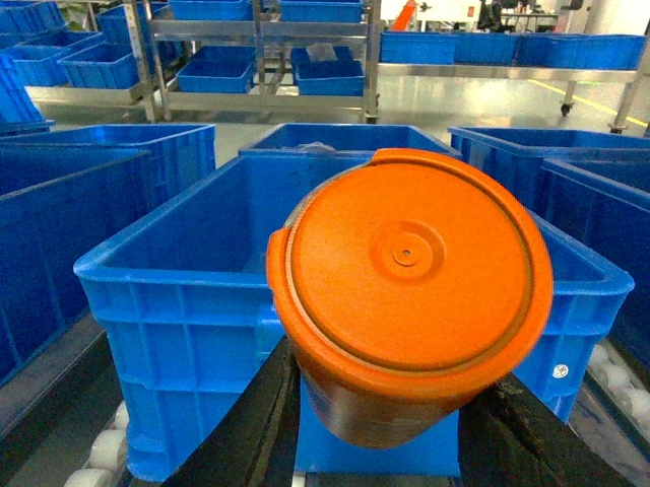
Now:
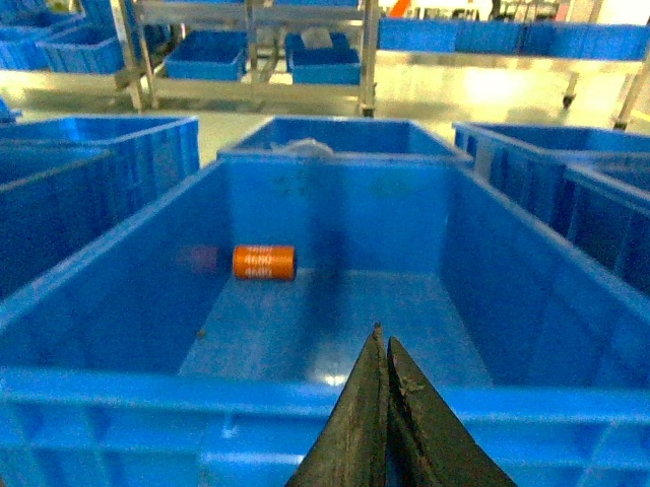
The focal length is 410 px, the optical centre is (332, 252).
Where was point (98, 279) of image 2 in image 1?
[162, 233]
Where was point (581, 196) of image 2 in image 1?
[556, 183]
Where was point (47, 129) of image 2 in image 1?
[79, 136]
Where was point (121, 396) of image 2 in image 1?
[206, 280]
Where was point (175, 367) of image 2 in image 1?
hidden
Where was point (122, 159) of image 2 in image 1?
[154, 159]
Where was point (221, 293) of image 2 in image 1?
[243, 271]
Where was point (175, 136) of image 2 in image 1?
[195, 141]
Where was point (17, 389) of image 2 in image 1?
[138, 277]
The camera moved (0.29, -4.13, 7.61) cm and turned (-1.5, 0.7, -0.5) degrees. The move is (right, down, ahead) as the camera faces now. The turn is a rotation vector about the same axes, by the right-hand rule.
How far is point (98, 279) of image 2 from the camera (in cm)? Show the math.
In image 1: (162, 233)
Lens distortion: small
With the camera's turn undone = (162, 233) rotated by (1.5, -0.7, 0.5) degrees = (156, 221)
Parallax in x = 156 - 98 = 58 px
Pixels from centre = 156 - 332 = -176 px
Depth = (focal length × move right - pixels from centre × move ahead) / parallax = (410 × 0.29 - (-176) × 7.61) / 58 = (118.9 - (-1339.36)) / 58 = 1458.26 / 58 = 25.1 cm
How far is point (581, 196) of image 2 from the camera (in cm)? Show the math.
In image 1: (556, 183)
Lens distortion: small
With the camera's turn undone = (556, 183) rotated by (1.5, -0.7, 0.5) degrees = (551, 174)
Parallax in x = 551 - 581 = -30 px
Pixels from centre = 551 - 332 = 219 px
Depth = (focal length × move right - pixels from centre × move ahead) / parallax = (410 × 0.29 - 219 × 7.61) / (-30) = (118.9 - 1666.59) / (-30) = -1547.69 / (-30) = 51.6 cm
